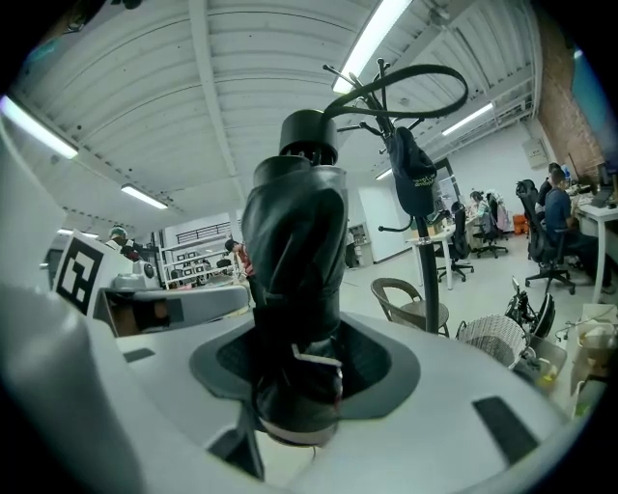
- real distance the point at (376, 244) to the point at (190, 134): 4.81 m
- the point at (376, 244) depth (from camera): 4.16 m
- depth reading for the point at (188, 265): 3.33 m
